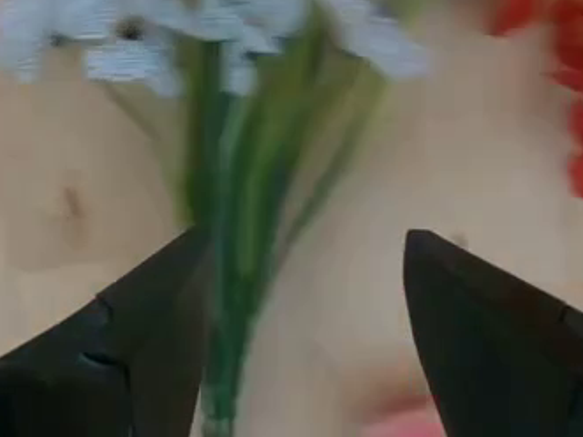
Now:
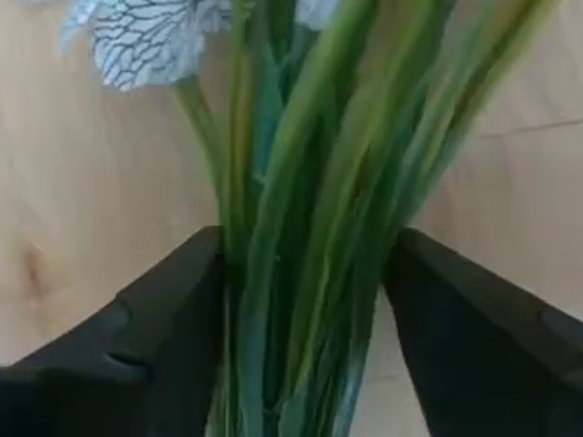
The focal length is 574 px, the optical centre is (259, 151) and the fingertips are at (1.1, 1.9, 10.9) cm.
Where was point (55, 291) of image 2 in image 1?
[88, 215]
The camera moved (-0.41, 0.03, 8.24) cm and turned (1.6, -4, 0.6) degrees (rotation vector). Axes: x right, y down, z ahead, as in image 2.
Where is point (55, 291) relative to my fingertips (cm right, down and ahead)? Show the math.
In image 1: (88, 215)
Lens distortion: small
Without the rotation = (88, 215) rotated by (-1.6, 4, -0.6) degrees = (131, 232)
Disparity in x = 131 - 55 = 76 px
Pixels from centre = 131 - 259 = -128 px
Depth = (focal length × move right - pixels from centre × move ahead) / disparity = (574 × (-0.41) - (-128) × 8.24) / 76 = (-235.34 - (-1054.72)) / 76 = 819.38 / 76 = 10.8 cm
Right of the camera = (x - centre x) × depth / focal length = (55 - 259) × 10.8 / 574 = -3.8 cm
Down from the camera = (y - centre y) × depth / focal length = (291 - 151) × 10.8 / 574 = 2.6 cm
From the fingertips = (right, down, depth) - fingertips = (-3.8, 2.6, 10.8) - (1.1, 1.9, 10.9) = (-4.9, 0.7, -0.1) cm
Between the fingers? maybe
